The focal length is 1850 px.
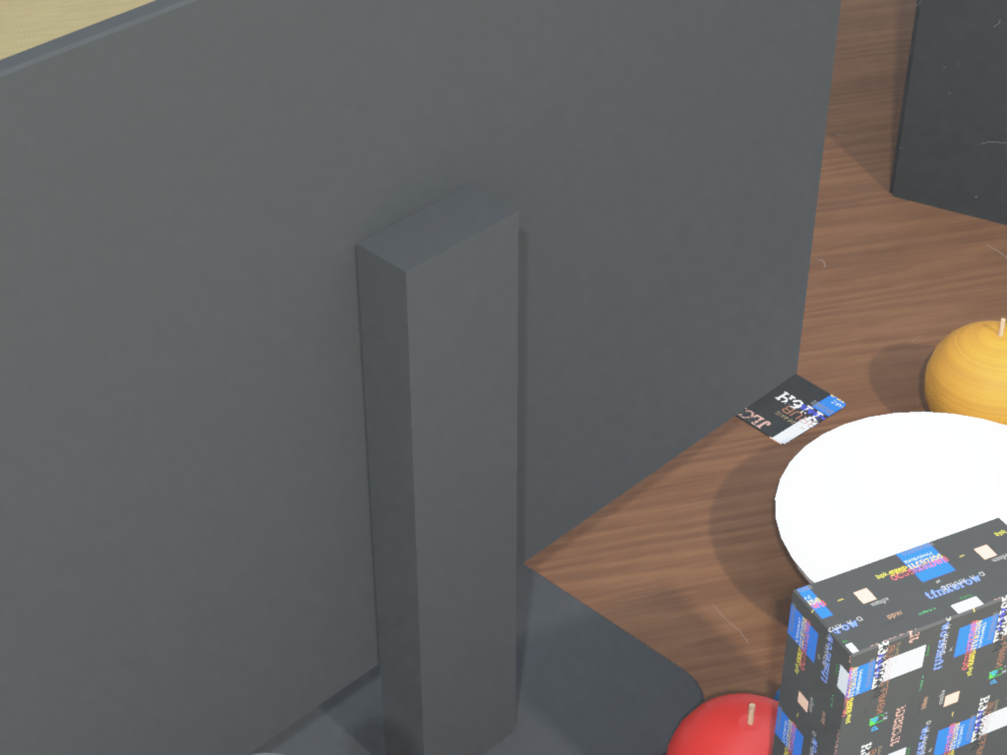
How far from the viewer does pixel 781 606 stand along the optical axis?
0.899 m

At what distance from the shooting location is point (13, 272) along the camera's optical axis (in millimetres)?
540

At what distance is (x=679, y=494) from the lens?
966 millimetres

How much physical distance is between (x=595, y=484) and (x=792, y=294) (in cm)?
14.4

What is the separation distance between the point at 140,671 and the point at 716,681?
30.6 cm

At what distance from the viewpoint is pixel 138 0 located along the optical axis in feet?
9.359

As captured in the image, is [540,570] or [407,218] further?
[540,570]

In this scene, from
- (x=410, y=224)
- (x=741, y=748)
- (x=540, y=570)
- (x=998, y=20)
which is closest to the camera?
(x=410, y=224)

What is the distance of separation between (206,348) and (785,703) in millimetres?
251

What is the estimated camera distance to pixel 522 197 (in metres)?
0.703

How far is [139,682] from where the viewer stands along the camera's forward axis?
2.169ft

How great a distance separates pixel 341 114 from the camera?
2.007 feet

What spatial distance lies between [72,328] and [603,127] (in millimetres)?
245

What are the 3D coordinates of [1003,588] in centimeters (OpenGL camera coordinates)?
(17.7, -7.5, -65.3)

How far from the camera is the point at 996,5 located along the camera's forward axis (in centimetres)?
110.2

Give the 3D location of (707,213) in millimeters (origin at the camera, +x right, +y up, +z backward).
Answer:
(89, 71, -804)

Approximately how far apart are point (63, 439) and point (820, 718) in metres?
0.283

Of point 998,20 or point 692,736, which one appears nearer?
point 692,736

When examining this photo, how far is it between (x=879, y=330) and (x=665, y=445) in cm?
27.0

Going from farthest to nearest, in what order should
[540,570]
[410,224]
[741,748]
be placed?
[540,570] > [741,748] > [410,224]

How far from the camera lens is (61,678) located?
63.0 cm

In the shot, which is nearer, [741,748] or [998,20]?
[741,748]

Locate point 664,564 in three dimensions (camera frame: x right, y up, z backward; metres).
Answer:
(0.080, -0.094, -0.923)
